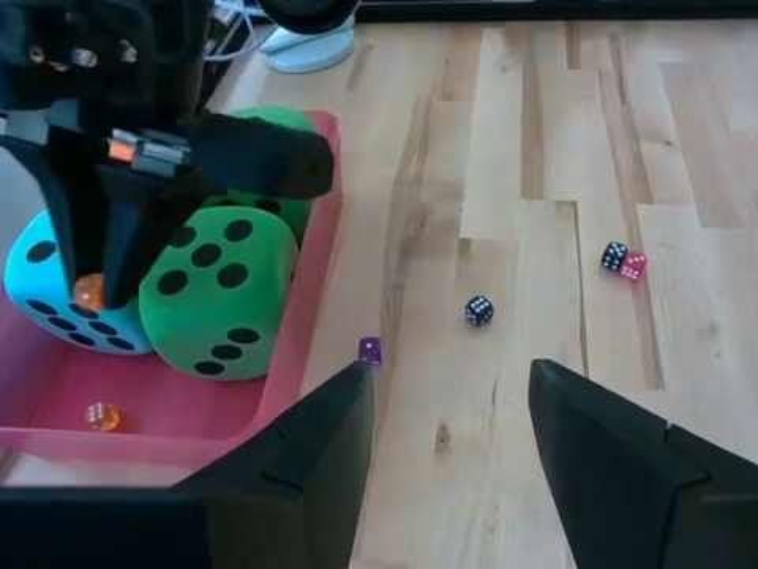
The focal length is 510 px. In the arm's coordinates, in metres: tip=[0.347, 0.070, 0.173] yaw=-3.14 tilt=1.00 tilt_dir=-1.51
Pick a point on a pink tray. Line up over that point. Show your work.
Pink tray: at (10, 392)
Going straight down, the gripper lands at: (464, 548)
Error right in the image ≈ -0.278 m
Error up in the image ≈ 0.088 m
Image right, in the arm's axes = (cos(yaw), sin(yaw)) = (cos(-3.14), sin(-3.14)) = (-1.000, -0.002)
Image up, in the arm's axes = (-sin(yaw), cos(yaw)) = (0.002, -1.000)
Move = error right × image right + error up × image up = -0.278 × (-1.000, -0.002) + 0.088 × (0.002, -1.000) = (0.278, -0.087) m
Target = tip + move = (0.347, 0.070) + (0.278, -0.087) = (0.625, -0.017) m
Length of the move = √(0.278² + (-0.087)²) = 0.291 m
Lined up to begin with (within 0.02 m)? 0.291 ≥ 0.02, so no
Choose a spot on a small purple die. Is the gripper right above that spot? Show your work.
Small purple die: at (370, 342)
Going straight down, the gripper lands at: (464, 548)
Error right in the image ≈ -0.051 m
Error up in the image ≈ 0.116 m
Image right, in the arm's axes = (cos(yaw), sin(yaw)) = (cos(-3.14), sin(-3.14)) = (-1.000, -0.002)
Image up, in the arm's axes = (-sin(yaw), cos(yaw)) = (0.002, -1.000)
Move = error right × image right + error up × image up = -0.051 × (-1.000, -0.002) + 0.116 × (0.002, -1.000) = (0.051, -0.116) m
Target = tip + move = (0.347, 0.070) + (0.051, -0.116) = (0.398, -0.046) m
Length of the move = √(0.051² + (-0.116)²) = 0.127 m
Lined up (within 0.02 m)? 0.127 ≥ 0.02, so no
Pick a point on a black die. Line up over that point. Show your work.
Black die: at (616, 250)
Going straight down, the gripper lands at: (464, 548)
Error right in the image ≈ 0.115 m
Error up in the image ≈ 0.179 m
Image right, in the arm's axes = (cos(yaw), sin(yaw)) = (cos(-3.14), sin(-3.14)) = (-1.000, -0.002)
Image up, in the arm's axes = (-sin(yaw), cos(yaw)) = (0.002, -1.000)
Move = error right × image right + error up × image up = 0.115 × (-1.000, -0.002) + 0.179 × (0.002, -1.000) = (-0.115, -0.179) m
Target = tip + move = (0.347, 0.070) + (-0.115, -0.179) = (0.232, -0.109) m
Length of the move = √((-0.115)² + (-0.179)²) = 0.213 m
Lined up to begin with (within 0.02 m)? 0.213 ≥ 0.02, so no
